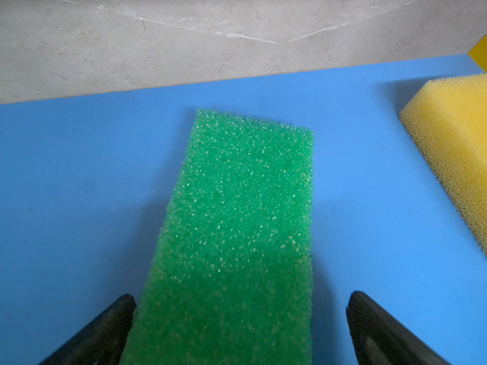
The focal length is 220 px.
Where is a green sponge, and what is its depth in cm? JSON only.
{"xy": [221, 330], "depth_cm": 7.8}
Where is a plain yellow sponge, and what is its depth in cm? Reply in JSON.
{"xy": [478, 127], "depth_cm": 12.8}
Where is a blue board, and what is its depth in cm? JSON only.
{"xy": [55, 175], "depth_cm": 11.9}
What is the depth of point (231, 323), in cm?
8.0
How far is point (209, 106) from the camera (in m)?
0.147
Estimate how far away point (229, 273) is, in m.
0.087
